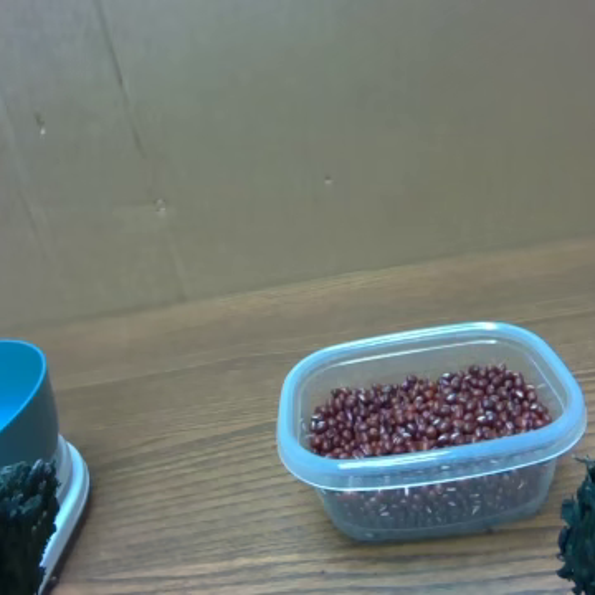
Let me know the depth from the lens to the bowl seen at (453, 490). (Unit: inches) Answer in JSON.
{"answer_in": 10.4}
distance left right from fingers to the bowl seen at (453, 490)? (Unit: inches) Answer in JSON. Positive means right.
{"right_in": 2.6}
